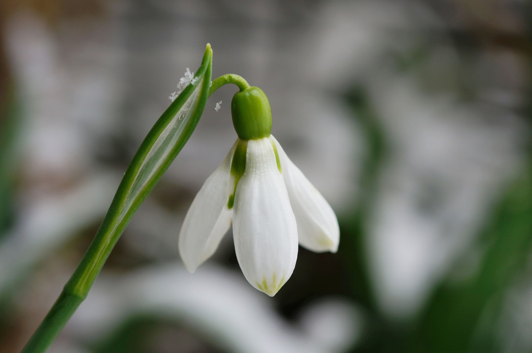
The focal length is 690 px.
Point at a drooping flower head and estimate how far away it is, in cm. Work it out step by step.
Pixel: (257, 203)
Endpoints: (246, 88), (270, 295)
Size in pixels = √((270 − 246)² + (295 − 88)²) = 208 px
Physical size ≈ 3.1 cm
Depth = focal length × physical size ÷ size in pixels = 690 × 3.1 ÷ 208 = 10.3 cm
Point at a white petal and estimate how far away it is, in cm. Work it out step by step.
Pixel: (263, 221)
Endpoints: (257, 140), (270, 295)
Size in pixels = √((270 − 257)² + (295 − 140)²) = 156 px
Physical size ≈ 2.3 cm
Depth = focal length × physical size ÷ size in pixels = 690 × 2.3 ÷ 156 = 10.2 cm
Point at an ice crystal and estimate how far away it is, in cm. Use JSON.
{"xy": [184, 83], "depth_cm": 10.1}
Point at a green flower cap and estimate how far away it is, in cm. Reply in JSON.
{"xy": [251, 113], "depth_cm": 10.1}
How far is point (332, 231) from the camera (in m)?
0.114
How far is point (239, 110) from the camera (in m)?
0.101
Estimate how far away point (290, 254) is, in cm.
10.1
